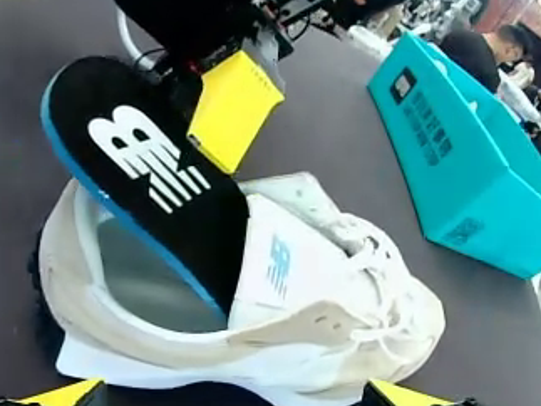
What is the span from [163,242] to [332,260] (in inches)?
4.14

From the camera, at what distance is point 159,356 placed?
5.32 inches

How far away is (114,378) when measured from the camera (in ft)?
0.534

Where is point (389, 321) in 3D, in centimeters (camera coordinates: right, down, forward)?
(7.3, 6.9, 19.7)

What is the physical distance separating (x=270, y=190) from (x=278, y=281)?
0.154 ft

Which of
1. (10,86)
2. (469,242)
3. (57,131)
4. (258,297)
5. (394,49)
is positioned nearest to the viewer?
(57,131)

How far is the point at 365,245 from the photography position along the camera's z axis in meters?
0.200

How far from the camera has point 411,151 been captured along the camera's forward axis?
0.474m

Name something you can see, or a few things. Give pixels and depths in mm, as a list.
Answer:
- shoe (322, 322): 143 mm

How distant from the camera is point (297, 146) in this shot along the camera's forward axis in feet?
1.319

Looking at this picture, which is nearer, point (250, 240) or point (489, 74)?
point (250, 240)

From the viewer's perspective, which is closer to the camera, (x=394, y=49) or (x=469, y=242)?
(x=469, y=242)

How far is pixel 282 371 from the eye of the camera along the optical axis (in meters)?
0.160

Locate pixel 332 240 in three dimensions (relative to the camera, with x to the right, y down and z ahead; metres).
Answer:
(0.034, 0.020, 0.192)

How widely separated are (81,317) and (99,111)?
3.38 inches

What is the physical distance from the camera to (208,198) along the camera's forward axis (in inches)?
5.05

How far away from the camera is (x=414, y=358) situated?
21.3 centimetres

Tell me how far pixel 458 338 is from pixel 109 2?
69.6cm
